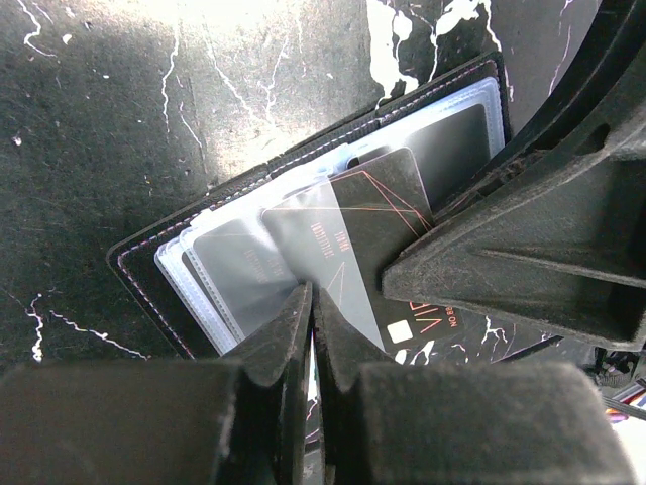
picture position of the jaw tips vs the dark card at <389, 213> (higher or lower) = lower
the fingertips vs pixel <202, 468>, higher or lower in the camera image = higher
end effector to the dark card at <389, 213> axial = 17 mm
